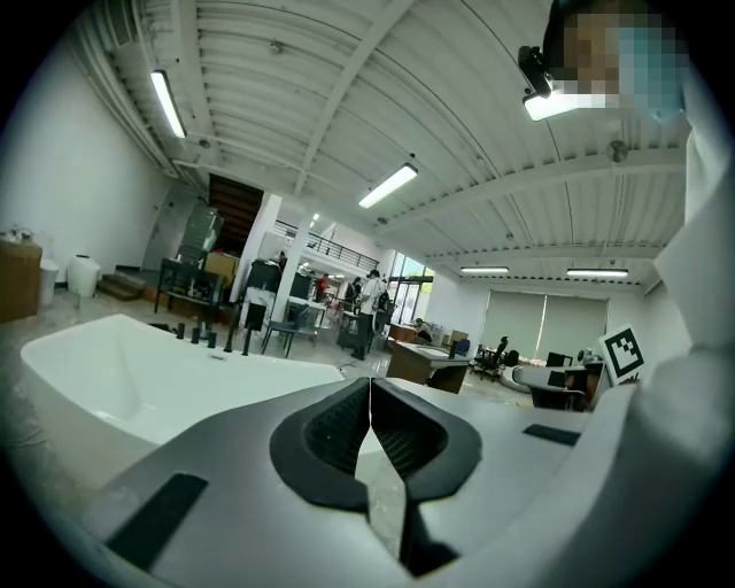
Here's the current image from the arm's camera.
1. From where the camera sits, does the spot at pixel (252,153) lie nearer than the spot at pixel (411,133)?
No
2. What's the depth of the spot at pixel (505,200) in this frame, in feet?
6.1 feet
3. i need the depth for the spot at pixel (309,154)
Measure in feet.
6.2 feet
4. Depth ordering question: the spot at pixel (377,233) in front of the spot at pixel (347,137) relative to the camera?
No
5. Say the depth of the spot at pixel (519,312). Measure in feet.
13.7 feet
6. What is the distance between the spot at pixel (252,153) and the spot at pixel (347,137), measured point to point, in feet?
6.0 feet
